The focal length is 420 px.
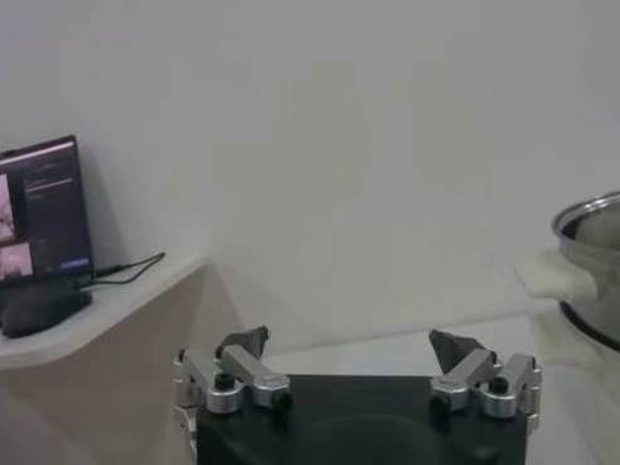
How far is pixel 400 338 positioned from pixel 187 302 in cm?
39.0

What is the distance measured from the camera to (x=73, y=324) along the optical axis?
491mm

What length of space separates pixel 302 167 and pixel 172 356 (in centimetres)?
44.1

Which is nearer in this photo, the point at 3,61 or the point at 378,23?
the point at 378,23

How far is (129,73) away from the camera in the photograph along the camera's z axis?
2.374ft

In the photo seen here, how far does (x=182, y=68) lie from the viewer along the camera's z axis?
70.3 centimetres

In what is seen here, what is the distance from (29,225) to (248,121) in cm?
42.9

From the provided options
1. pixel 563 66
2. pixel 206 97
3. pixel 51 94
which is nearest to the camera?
pixel 563 66

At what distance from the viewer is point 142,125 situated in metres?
0.735

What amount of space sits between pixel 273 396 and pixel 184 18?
698 mm

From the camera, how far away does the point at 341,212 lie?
690mm

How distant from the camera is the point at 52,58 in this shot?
0.748 m

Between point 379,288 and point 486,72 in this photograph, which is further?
point 379,288

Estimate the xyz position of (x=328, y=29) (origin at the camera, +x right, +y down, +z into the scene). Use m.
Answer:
(0.030, -0.316, 0.646)

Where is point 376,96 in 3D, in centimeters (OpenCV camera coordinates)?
(10.6, -21.3, 64.8)

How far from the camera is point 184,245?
0.757 meters

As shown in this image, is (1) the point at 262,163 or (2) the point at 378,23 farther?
(1) the point at 262,163

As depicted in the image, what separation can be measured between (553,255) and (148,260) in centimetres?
64.4

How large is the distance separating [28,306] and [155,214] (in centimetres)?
29.1

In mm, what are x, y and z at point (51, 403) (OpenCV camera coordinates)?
(-536, 355, 885)

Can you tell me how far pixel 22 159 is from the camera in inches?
29.76

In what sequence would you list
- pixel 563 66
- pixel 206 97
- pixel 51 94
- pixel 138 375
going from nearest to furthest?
pixel 563 66
pixel 206 97
pixel 51 94
pixel 138 375

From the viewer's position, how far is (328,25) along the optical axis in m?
0.645
